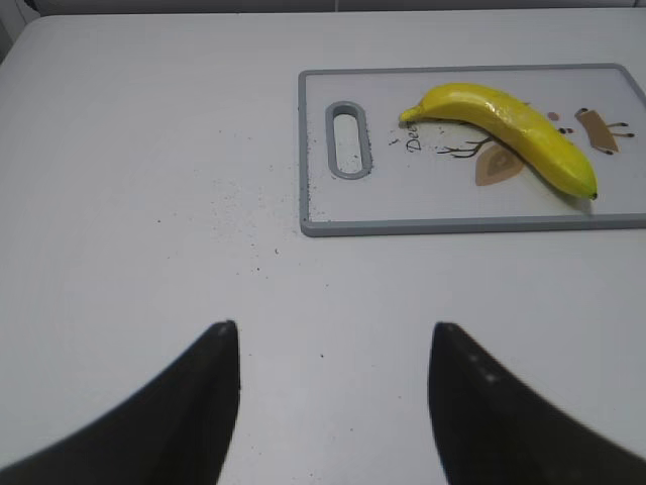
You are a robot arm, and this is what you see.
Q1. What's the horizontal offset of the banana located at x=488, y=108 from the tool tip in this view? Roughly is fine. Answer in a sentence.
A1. To be in line with the banana located at x=488, y=108, the fingertips should slide 146 mm to the right.

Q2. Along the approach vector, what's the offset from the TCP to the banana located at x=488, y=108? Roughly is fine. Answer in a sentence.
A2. The along-axis distance from the fingertips to the banana located at x=488, y=108 works out to 370 mm.

